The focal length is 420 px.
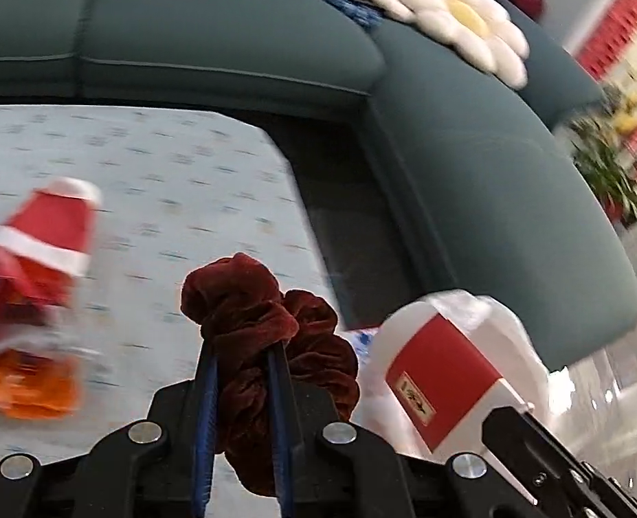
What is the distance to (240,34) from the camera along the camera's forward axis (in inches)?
30.77

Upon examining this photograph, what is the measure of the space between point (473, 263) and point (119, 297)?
605 mm

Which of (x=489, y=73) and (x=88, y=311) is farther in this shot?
(x=489, y=73)

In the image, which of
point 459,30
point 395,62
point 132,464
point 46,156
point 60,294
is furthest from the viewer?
point 459,30

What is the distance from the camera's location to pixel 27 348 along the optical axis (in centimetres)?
22.2

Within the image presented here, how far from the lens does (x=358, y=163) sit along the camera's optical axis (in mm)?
1321

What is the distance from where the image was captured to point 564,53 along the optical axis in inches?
52.16

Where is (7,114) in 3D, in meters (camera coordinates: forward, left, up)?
(0.360, 0.344, 0.164)

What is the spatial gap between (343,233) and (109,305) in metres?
0.86

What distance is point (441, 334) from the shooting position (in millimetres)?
198

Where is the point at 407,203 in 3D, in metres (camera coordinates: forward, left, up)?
(0.882, -0.190, 0.116)

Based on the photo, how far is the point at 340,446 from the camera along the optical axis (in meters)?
0.07

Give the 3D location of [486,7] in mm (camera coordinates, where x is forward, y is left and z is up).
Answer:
(1268, -662, 891)

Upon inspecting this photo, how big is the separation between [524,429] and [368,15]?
1.18 m

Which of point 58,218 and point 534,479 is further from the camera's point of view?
point 58,218

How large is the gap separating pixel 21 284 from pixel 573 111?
1.66m

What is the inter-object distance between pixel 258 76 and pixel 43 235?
0.68 metres

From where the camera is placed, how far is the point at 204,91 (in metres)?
0.84

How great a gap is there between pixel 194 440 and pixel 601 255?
42.83 inches

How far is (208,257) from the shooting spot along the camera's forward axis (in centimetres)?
38.0

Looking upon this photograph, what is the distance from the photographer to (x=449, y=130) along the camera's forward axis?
0.86 m

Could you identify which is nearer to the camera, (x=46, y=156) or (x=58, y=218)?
(x=58, y=218)

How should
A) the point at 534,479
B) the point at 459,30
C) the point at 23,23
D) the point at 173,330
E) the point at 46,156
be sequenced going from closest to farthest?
the point at 534,479
the point at 173,330
the point at 46,156
the point at 23,23
the point at 459,30
